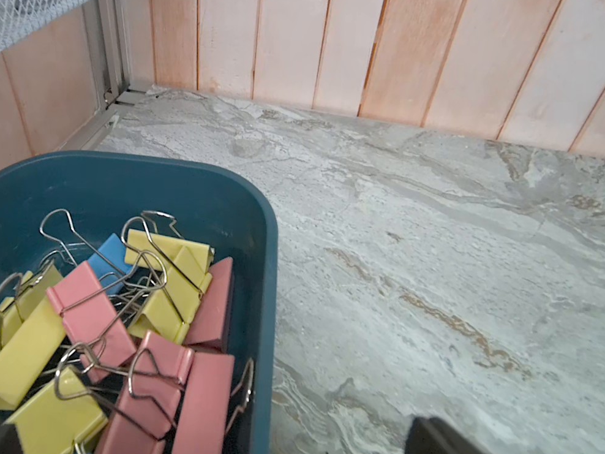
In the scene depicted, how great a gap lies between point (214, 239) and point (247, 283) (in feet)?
0.12

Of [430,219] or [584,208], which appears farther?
[584,208]

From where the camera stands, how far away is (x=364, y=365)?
0.777 ft

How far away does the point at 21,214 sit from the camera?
22.0 centimetres

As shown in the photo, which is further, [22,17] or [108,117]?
[108,117]

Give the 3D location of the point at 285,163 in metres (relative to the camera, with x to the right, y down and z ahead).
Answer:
(-0.018, -0.050, 0.353)

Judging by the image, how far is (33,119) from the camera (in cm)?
30.4

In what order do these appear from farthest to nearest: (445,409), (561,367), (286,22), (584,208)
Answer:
1. (286,22)
2. (584,208)
3. (561,367)
4. (445,409)

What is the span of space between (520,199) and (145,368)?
308 mm

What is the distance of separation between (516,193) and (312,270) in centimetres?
18.8

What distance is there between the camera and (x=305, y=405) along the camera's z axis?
21.6 cm

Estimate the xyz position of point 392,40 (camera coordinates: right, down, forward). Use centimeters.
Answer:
(8.3, -17.0, 41.8)

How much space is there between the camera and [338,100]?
1.497 ft

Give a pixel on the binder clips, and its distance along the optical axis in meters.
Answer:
[80, 316], 0.192 meters

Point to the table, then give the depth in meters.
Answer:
(526, 303), 0.287 meters

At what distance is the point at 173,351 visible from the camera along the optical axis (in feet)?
0.61

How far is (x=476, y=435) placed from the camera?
223 mm

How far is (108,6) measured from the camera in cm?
37.6

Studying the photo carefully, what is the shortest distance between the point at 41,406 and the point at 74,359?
1.53 inches
